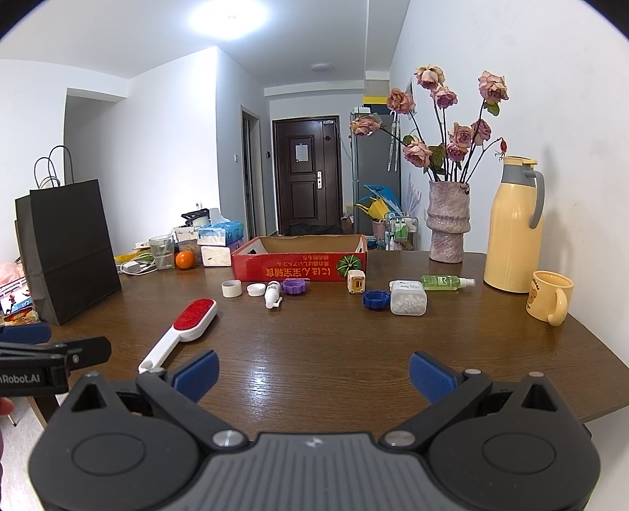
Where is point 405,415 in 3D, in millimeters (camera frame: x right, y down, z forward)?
(97, 143, 284)

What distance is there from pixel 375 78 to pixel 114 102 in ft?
11.620

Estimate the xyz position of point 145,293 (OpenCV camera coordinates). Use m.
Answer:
(-0.442, 0.027, 0.667)

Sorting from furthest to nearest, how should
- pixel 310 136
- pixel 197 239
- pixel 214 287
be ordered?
pixel 310 136 > pixel 197 239 > pixel 214 287

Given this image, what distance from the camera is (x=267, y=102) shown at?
4.339m

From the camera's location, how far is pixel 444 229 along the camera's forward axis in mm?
768

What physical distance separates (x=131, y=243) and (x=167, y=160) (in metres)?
1.193

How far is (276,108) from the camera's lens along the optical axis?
4433 mm

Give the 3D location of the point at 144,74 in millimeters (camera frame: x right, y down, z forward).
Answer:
(-2158, -2622, 2474)

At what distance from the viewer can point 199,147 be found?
2.772 metres

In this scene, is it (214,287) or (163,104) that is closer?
(214,287)

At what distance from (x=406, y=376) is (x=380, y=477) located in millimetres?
331

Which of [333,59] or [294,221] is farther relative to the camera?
[294,221]

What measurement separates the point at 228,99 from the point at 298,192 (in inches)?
89.46

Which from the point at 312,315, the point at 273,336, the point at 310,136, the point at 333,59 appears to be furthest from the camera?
the point at 310,136

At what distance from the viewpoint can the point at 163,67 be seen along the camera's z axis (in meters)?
2.438

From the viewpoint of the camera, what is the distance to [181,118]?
266.1 cm

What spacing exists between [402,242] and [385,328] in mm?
1958

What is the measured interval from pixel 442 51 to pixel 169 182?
2.993m

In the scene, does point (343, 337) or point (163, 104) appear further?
point (163, 104)

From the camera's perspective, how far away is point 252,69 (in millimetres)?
3261

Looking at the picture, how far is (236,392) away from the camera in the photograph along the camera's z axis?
0.336 meters

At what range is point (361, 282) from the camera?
0.607 m
